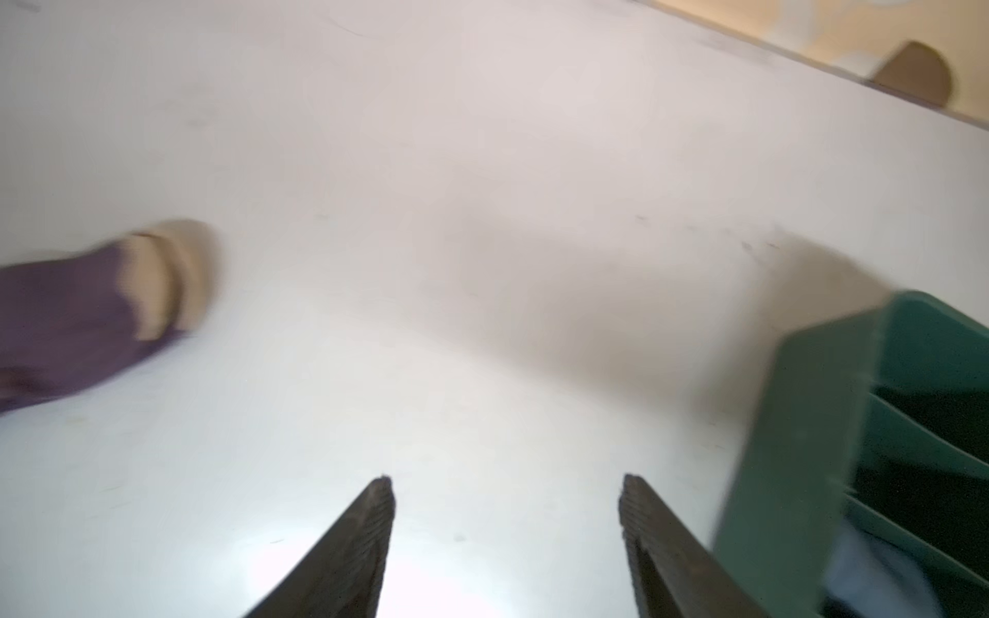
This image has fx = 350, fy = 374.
does the dark green plastic divider tray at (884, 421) fall within 0.14 m of gripper tips
(yes/no)
Answer:
no
